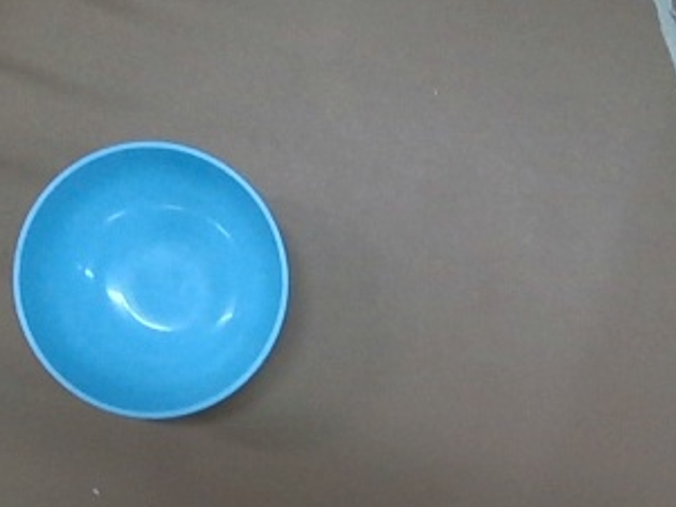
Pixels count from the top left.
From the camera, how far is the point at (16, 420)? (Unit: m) 0.474
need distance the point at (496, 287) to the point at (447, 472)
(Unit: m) 0.105
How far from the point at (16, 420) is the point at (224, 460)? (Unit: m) 0.118
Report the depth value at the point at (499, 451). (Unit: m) 0.477
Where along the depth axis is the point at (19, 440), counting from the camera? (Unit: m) 0.473
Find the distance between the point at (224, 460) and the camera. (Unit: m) 0.475
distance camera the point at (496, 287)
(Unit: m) 0.481
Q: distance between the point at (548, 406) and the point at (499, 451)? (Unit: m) 0.037
